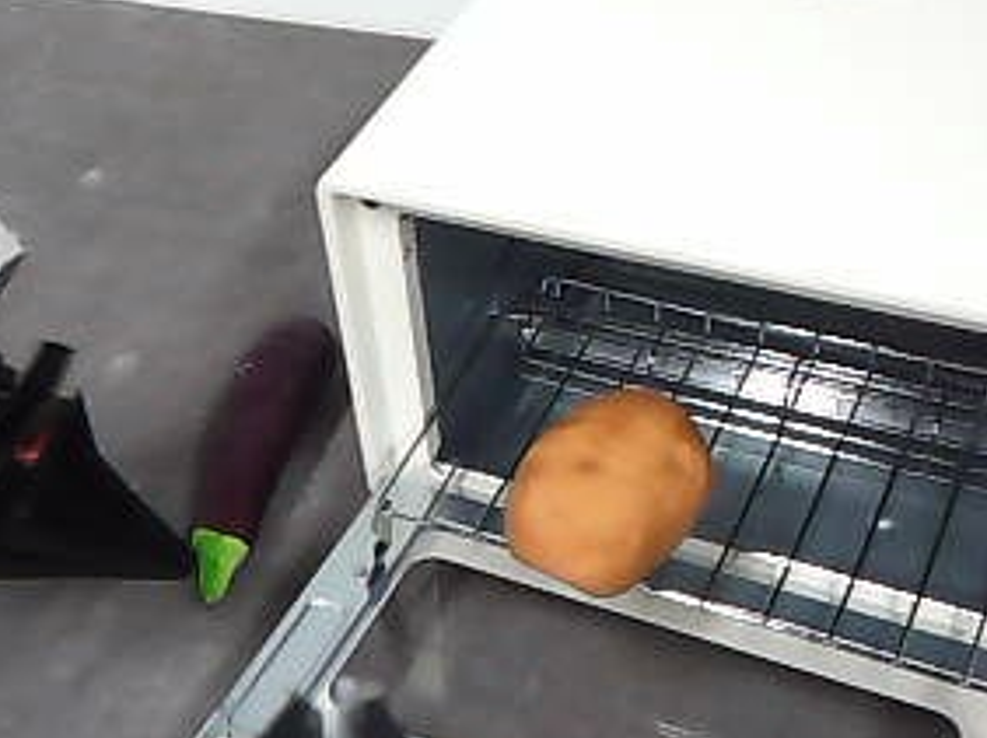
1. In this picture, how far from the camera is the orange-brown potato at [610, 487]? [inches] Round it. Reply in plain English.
The orange-brown potato at [610, 487] has a depth from the camera of 22in.
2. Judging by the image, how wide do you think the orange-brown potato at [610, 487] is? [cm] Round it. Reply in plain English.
The breadth of the orange-brown potato at [610, 487] is about 6cm.
